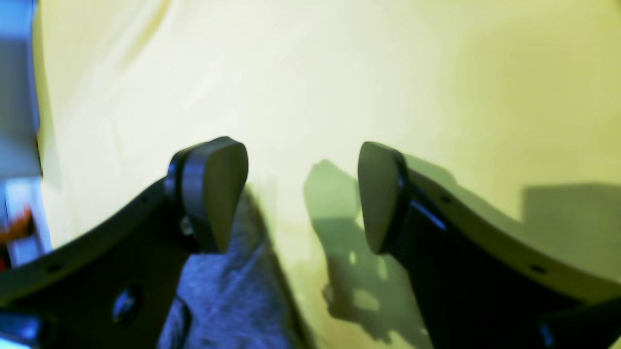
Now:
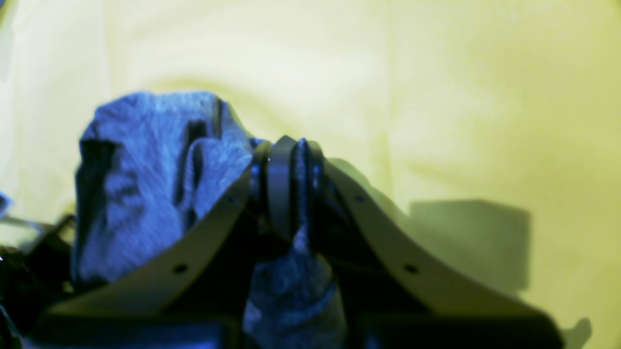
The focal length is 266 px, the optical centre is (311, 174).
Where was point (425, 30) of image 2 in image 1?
[288, 128]
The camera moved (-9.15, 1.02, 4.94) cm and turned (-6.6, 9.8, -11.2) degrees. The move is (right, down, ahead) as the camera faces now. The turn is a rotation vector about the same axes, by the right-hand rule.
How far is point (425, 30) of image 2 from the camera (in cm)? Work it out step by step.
In image 1: (288, 128)
Lens distortion: small
Corrected for the turn = (288, 128) rotated by (6.6, -9.8, 11.2) degrees = (253, 86)
Shift in x = 253 - 425 = -172 px
Pixels from centre = 253 - 311 = -58 px
Depth = (focal length × move right - pixels from centre × move ahead) / shift = (266 × (-9.15) - (-58) × 4.94) / (-172) = (-2433.9 - (-286.52)) / (-172) = -2147.38 / (-172) = 12.5 cm
